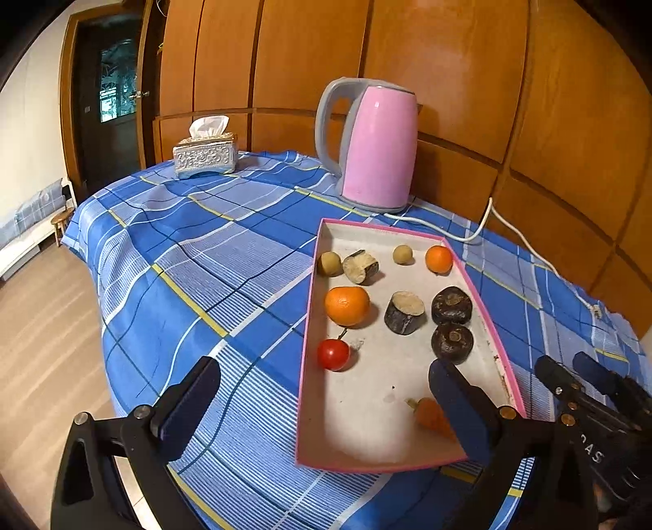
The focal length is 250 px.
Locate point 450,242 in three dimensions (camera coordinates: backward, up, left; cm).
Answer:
(-39.7, 7.3, -22.2)

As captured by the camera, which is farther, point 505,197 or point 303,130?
point 303,130

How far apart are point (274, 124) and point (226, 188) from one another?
1.137ft

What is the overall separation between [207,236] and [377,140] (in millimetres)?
311

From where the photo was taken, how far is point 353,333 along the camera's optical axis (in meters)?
0.231

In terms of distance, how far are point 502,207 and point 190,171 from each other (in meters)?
0.782

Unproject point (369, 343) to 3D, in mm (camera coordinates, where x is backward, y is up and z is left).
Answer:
(-223, -55, -42)

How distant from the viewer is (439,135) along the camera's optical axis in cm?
45.5

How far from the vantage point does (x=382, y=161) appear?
382 millimetres

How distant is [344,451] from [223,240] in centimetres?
30.4

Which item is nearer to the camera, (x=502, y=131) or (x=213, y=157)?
(x=502, y=131)

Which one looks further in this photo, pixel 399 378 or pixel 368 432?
pixel 399 378

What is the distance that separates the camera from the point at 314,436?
6.05 inches

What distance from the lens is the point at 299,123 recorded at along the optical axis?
0.630 metres

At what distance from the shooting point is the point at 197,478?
0.141m

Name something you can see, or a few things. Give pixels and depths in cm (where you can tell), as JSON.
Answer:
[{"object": "pink-rimmed tray", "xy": [310, 326]}, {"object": "small orange fruit", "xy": [428, 413], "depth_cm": 15.6}, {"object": "red tomato", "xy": [333, 355], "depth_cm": 18.7}, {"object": "pink kettle", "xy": [377, 149], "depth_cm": 37.1}, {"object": "silver tissue box", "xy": [205, 155], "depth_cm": 52.7}]

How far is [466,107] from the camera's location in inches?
14.93

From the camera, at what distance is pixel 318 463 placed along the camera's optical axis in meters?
0.138
